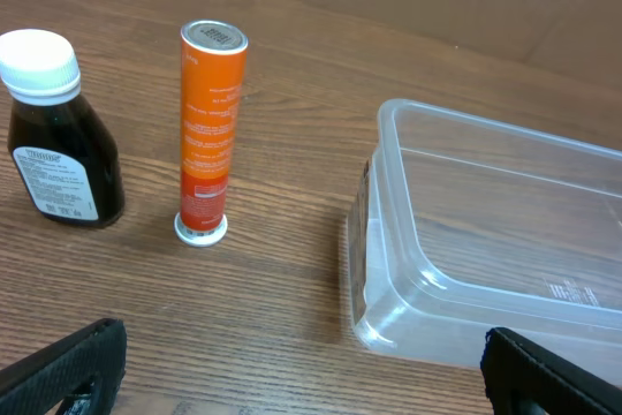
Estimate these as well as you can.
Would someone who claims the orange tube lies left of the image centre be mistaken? No.
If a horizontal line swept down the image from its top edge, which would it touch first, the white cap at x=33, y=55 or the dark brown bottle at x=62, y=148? The white cap.
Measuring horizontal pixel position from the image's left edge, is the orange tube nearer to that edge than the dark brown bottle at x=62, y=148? No.
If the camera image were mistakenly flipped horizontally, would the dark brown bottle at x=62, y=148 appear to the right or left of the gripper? Right.
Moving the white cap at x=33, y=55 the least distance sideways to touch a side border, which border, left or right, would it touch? Left.
